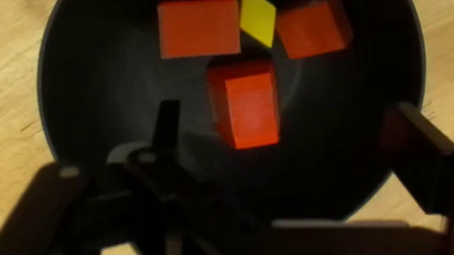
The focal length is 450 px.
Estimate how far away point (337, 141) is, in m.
0.25
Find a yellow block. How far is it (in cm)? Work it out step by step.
Location: (258, 17)
Opposite edges: (240, 16), (275, 16)
Apparent size = 275 - 240 = 35 px
Real size: about 1.7 cm
Depth = focal length * real size / apparent size = 450 * 1.7 / 35 = 21.9 cm
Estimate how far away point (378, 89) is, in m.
0.23
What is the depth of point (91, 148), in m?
0.23
